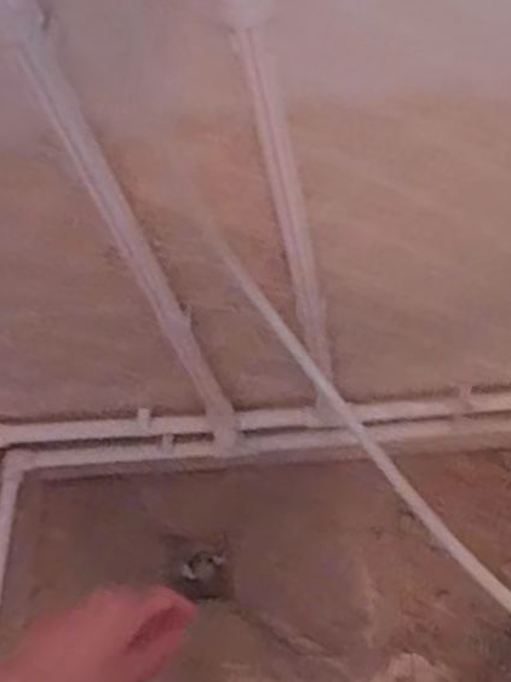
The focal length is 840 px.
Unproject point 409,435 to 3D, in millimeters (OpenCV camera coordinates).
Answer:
(228, 138, 1247)

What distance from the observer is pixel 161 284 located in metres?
0.880

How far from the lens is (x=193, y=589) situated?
1.437 metres

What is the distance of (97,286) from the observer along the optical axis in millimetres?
996

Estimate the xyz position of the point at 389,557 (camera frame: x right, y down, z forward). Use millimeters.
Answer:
(217, 347, 1382)

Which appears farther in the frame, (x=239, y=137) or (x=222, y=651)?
(x=222, y=651)

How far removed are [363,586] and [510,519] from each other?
27.0 cm

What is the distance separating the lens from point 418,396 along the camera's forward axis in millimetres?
1160

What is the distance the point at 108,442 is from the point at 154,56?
0.808 meters

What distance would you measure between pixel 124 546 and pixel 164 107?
3.150ft

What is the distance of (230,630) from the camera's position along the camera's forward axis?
1.402 metres

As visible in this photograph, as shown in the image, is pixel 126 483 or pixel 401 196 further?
pixel 126 483

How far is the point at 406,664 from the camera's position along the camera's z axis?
1.341 m

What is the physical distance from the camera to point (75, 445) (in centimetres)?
131.2

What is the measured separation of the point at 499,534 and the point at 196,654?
0.524 m

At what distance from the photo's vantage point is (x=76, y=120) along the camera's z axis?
2.087 feet

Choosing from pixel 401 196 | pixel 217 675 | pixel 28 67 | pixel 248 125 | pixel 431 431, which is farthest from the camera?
pixel 217 675

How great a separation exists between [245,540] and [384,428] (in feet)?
1.145

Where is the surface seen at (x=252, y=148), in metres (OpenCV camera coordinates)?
(-0.002, -0.156, 0.676)

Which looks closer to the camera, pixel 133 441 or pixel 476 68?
pixel 476 68

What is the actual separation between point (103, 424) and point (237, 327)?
32.5cm

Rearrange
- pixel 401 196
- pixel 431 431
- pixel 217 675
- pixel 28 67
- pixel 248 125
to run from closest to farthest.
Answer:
pixel 28 67
pixel 248 125
pixel 401 196
pixel 431 431
pixel 217 675

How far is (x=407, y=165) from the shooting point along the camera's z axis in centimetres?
76.4
